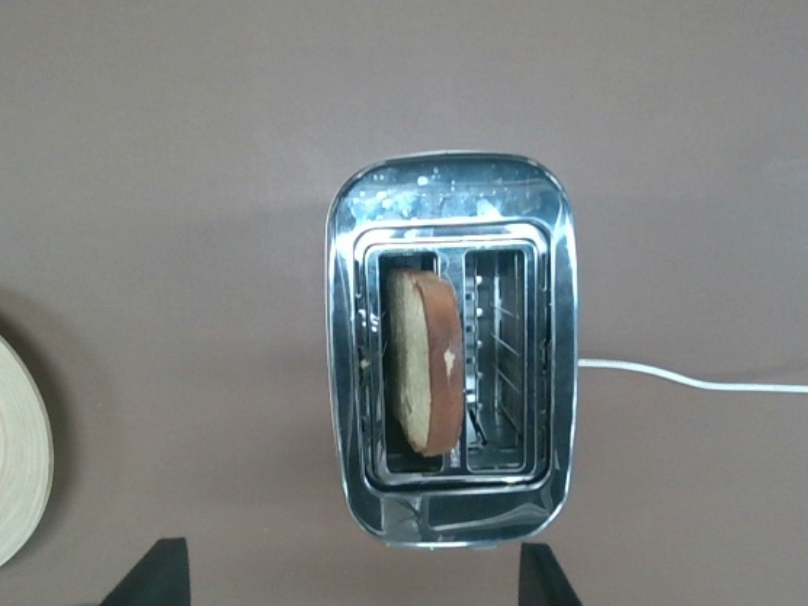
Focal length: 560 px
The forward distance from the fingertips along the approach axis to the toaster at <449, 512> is 190 mm.
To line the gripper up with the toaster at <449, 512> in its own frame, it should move 46 mm to the right and 66 mm down.
